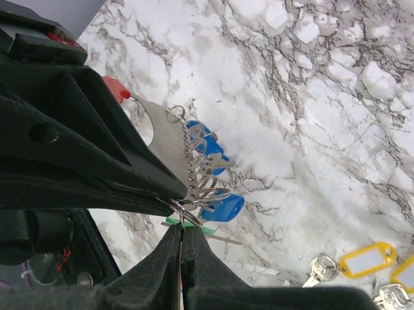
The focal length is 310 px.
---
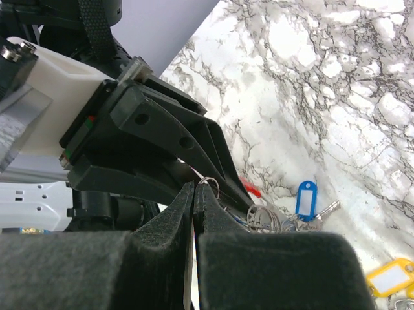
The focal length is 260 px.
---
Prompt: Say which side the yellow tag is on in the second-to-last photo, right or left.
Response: Right

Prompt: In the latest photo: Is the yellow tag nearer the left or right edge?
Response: Right

